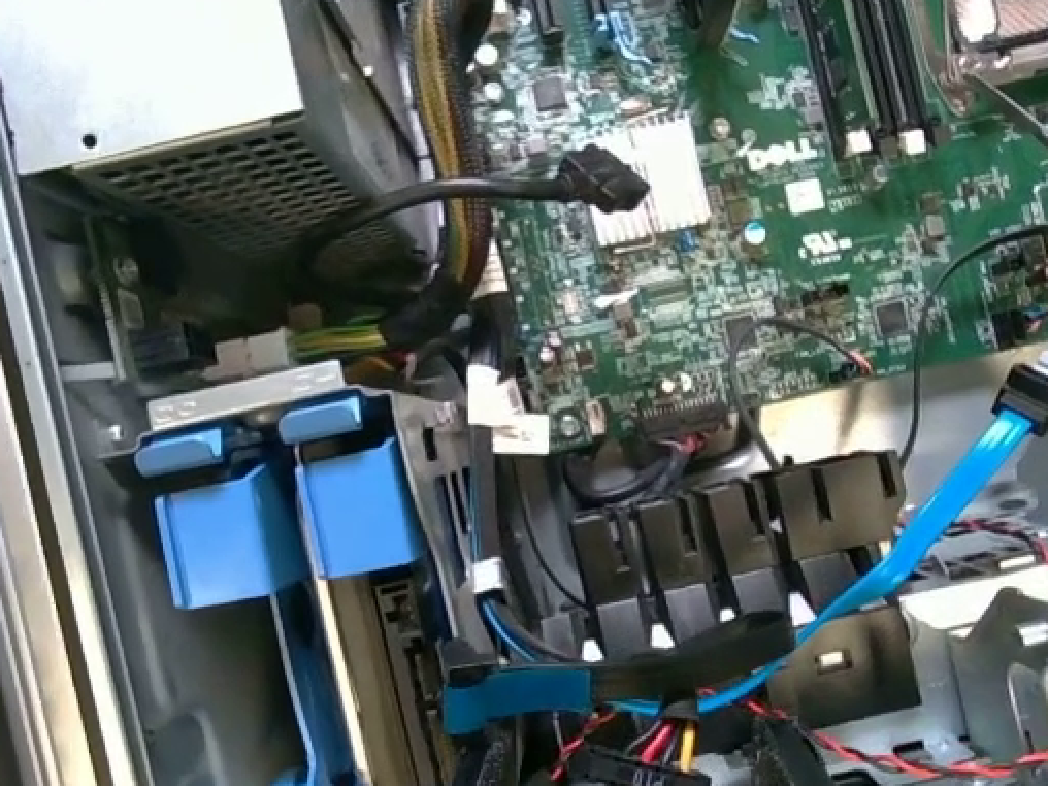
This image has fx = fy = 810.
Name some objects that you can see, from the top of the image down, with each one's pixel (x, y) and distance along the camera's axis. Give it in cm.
- black cable connector: [593, 174]; 24.4 cm
- blue plastic latch: [339, 415]; 17.2 cm
- blue flat cable: [1009, 430]; 19.8 cm
- blue plastic latch: [199, 448]; 17.4 cm
- blue plastic latch: [357, 508]; 17.9 cm
- blue plastic latch: [236, 539]; 18.0 cm

